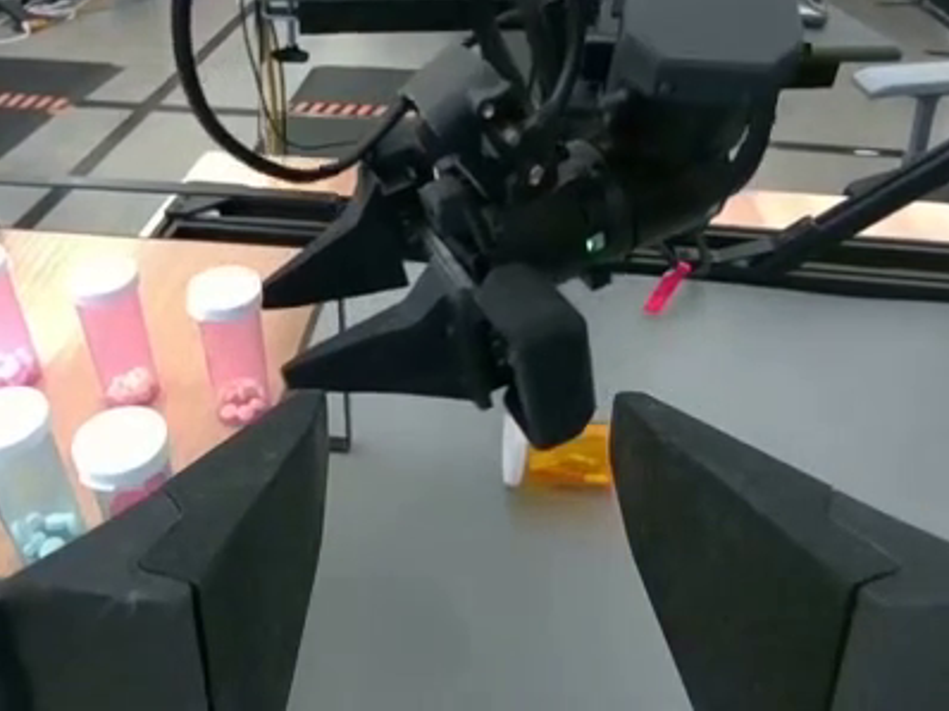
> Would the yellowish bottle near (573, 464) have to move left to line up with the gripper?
Yes
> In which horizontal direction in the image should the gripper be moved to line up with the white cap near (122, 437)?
left
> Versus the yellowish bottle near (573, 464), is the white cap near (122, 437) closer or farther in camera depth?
closer
